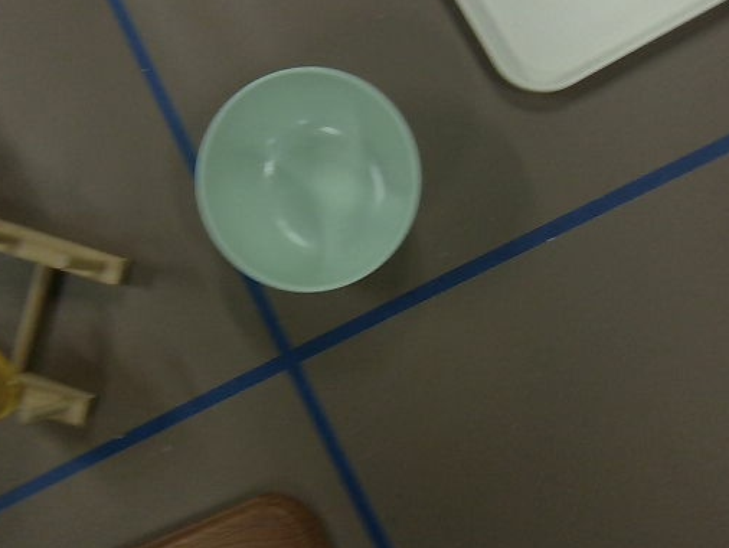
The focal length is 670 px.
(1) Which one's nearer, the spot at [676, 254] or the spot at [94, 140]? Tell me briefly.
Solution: Going with the spot at [676, 254].
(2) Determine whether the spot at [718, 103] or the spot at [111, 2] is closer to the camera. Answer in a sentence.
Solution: The spot at [718, 103] is nearer.
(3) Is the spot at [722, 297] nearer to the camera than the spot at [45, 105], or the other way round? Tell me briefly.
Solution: The spot at [722, 297].
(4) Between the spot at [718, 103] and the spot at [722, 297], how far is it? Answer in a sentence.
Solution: The distance is about 11.9 centimeters.
